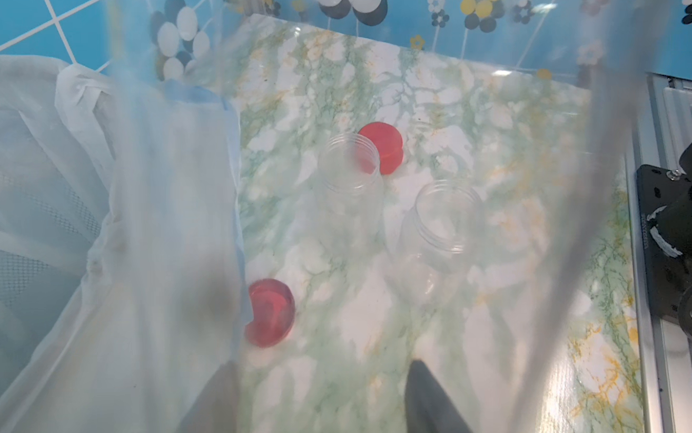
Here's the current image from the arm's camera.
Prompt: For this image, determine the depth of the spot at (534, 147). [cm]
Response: 56.1

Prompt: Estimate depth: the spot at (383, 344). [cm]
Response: 38.1

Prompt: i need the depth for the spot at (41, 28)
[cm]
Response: 40.4

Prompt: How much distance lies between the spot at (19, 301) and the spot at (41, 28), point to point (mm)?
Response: 335

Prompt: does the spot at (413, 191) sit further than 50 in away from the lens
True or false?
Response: false

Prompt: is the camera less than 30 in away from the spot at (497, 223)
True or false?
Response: true

